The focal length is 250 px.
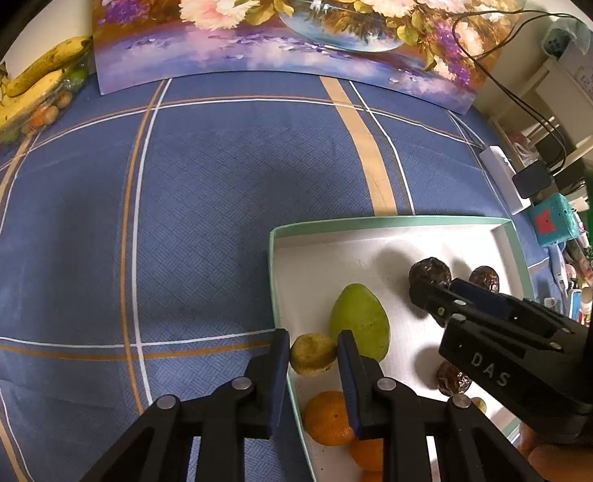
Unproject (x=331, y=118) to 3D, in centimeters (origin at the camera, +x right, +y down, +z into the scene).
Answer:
(3.5, -13.2, 24.3)

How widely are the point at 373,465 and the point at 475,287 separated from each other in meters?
0.148

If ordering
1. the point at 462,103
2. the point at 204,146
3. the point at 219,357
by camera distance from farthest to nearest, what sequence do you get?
1. the point at 462,103
2. the point at 204,146
3. the point at 219,357

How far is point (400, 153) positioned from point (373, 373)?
23.8 cm

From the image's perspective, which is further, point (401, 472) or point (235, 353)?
point (235, 353)

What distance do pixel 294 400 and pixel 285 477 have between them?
7.5cm

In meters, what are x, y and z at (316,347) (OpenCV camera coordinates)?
(0.009, 0.050, 0.109)

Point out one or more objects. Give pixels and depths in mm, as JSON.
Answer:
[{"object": "small yellow-green fruit", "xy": [313, 354], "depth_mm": 107}, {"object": "green mango", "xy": [359, 320], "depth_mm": 134}]

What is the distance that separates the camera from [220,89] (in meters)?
0.235

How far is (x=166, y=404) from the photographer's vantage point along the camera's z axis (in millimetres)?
56

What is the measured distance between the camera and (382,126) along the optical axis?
26.0cm

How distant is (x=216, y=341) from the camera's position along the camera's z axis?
0.477ft

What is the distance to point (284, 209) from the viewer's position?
189mm

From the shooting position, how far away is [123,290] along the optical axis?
0.467 feet

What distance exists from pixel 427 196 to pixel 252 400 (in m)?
0.245

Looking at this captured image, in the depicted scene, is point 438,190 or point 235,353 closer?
point 235,353

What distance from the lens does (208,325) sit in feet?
0.486

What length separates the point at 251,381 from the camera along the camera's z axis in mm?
70
